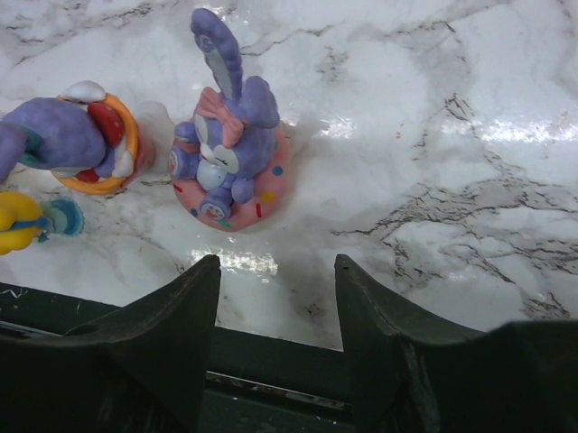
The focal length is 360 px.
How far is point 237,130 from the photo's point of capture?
0.12 m

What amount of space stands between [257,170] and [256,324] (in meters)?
0.09

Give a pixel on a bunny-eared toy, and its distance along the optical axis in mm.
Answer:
[226,162], 143 mm

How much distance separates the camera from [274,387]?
7.63 inches

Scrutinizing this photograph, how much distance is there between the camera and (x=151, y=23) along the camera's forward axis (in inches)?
7.59

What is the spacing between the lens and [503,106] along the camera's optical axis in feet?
0.50

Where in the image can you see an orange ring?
(133, 135)

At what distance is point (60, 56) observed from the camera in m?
0.21

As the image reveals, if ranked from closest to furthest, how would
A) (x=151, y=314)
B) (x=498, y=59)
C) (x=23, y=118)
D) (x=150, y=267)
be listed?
(x=151, y=314) → (x=23, y=118) → (x=498, y=59) → (x=150, y=267)

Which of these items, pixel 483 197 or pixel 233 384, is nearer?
pixel 483 197

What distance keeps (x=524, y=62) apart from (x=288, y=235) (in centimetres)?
13.0

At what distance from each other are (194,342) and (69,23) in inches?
8.15

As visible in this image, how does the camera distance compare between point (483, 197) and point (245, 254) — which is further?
point (245, 254)

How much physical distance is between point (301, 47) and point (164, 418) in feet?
0.54

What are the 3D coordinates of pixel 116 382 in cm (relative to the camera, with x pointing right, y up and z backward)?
(-3.1, -2.9, -6.3)

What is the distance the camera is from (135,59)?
0.646 feet

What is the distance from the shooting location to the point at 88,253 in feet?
0.71

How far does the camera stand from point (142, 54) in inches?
7.71

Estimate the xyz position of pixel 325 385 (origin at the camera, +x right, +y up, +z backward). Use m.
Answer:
(0.018, -0.088, -0.186)
